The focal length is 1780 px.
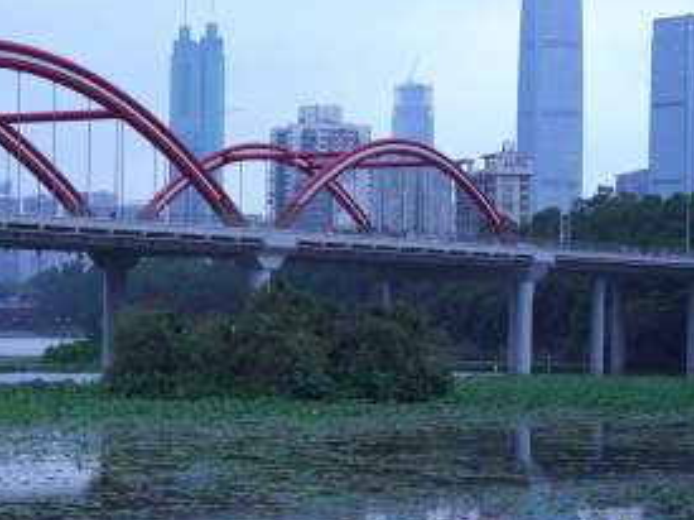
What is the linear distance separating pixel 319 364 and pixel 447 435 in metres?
12.6

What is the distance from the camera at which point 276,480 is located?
28264 mm

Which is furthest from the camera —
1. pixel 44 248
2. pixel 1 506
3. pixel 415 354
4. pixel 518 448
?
pixel 44 248

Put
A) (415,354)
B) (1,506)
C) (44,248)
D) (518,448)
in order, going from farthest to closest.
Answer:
(44,248)
(415,354)
(518,448)
(1,506)

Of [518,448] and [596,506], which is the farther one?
[518,448]

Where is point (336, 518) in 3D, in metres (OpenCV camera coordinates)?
(-0.13, 3.41, 23.46)

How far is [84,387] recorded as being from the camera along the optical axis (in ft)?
185

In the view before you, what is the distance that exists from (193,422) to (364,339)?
13.4 metres

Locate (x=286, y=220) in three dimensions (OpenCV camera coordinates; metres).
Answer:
(-2.69, -1.74, 79.15)

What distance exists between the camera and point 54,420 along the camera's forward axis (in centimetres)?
4170

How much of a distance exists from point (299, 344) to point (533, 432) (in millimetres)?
11989

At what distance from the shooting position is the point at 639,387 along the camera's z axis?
71.3 metres

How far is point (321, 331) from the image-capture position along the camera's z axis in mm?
55938

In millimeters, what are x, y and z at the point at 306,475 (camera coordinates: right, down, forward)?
(-663, 3562, 29345)

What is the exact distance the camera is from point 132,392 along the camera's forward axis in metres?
52.3

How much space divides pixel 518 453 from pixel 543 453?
22.8 inches

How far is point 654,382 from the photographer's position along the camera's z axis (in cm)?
7853

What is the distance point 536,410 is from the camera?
175 feet

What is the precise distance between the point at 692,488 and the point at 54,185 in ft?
130

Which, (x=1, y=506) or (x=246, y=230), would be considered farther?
(x=246, y=230)

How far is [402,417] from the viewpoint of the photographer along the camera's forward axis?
46.6 metres

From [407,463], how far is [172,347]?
21.5 meters

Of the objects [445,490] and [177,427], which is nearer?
[445,490]
